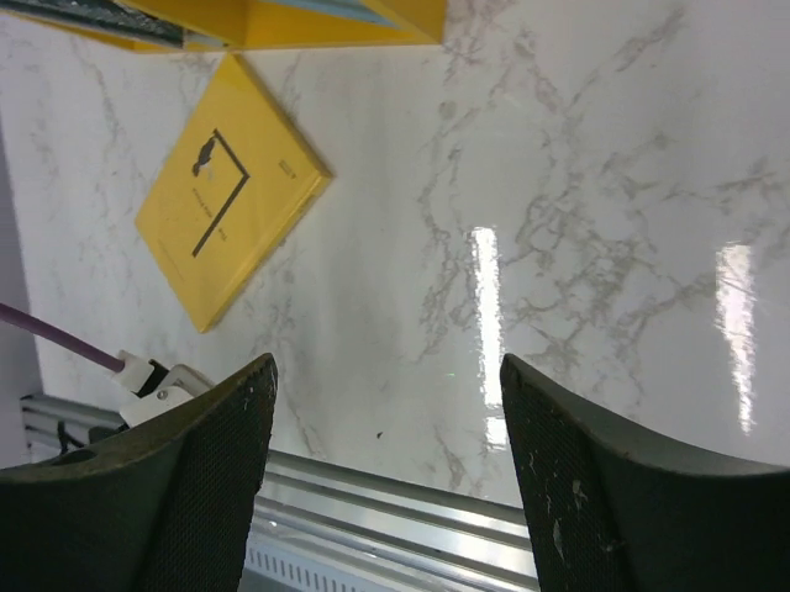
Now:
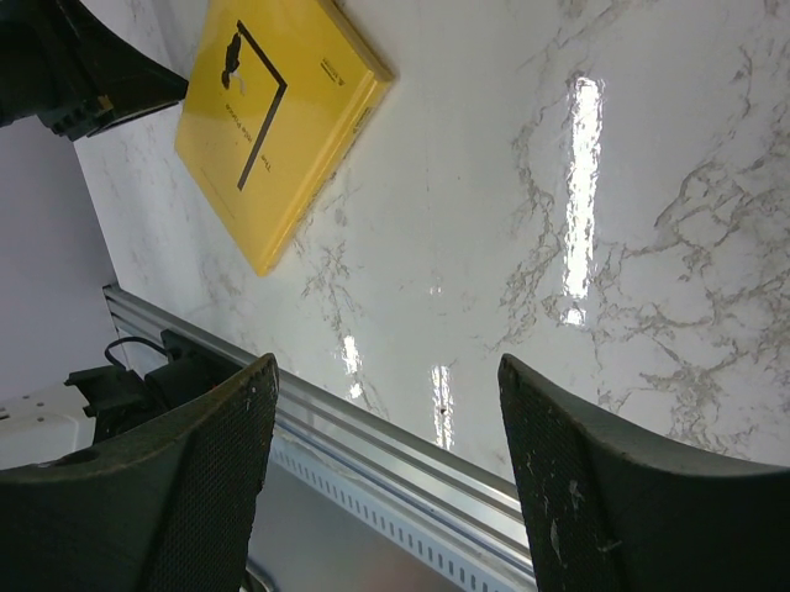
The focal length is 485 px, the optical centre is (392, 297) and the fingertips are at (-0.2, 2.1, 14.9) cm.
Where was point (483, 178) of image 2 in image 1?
[399, 227]
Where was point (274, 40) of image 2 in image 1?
[243, 144]
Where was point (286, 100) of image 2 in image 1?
[247, 187]
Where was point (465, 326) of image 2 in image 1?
[394, 348]
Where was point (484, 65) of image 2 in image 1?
[395, 153]
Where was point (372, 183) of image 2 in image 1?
[315, 245]
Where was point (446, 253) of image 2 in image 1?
[375, 290]
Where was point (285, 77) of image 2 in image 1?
[249, 170]
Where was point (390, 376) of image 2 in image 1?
[331, 415]
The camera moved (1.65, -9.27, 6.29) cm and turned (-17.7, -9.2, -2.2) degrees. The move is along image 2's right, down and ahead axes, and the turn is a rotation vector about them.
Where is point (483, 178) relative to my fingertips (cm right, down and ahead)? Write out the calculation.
Same point in image 1: (399, 227)
Lens distortion: small
Corrected for the turn = (399, 227) rotated by (17.7, 9.2, 2.2) degrees = (489, 60)
Parallax in y = 60 − 178 = -118 px
Pixels from centre = 60 − 297 = -237 px
Depth = (focal length × move down − pixels from centre × move ahead) ÷ parallax = (485 × (-9.27) − (-237) × 6.29) ÷ (-118) = (-4495.95 − (-1490.73)) ÷ (-118) = -3005.22 ÷ (-118) = 25.5 cm
Right of the camera = (x − centre x) × depth ÷ focal length = (483 − 392) × 25.5 ÷ 485 = 4.8 cm
Down from the camera = (y − centre y) × depth ÷ focal length = (178 − 297) × 25.5 ÷ 485 = -6.3 cm
From the fingertips = (right, down, depth) − fingertips = (4.8, -6.3, 25.5) − (-0.2, 2.1, 14.9) = (5.0, -8.4, 10.6) cm
Would the fingertips close on that exact spot? no
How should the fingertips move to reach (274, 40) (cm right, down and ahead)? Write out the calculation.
Same point in image 1: (243, 144)
Lens distortion: small
Corrected for the turn = (243, 144) rotated by (17.7, 9.2, 2.2) degrees = (318, -40)
Parallax in y = -40 − 40 = -80 px
Pixels from centre = -40 − 297 = -337 px
Depth = (focal length × move down − pixels from centre × move ahead) ÷ parallax = (485 × (-9.27) − (-337) × 6.29) ÷ (-80) = (-4495.95 − (-2119.73)) ÷ (-80) = -2376.22 ÷ (-80) = 29.7 cm
Right of the camera ≈ -7.3 cm
Down from the camera ≈ -15.9 cm
From the fingertips = (right, down, depth) − fingertips = (-7.3, -15.9, 29.7) − (-0.2, 2.1, 14.9) = (-7.1, -18.0, 14.8) cm
Would the fingertips close on that exact spot? no
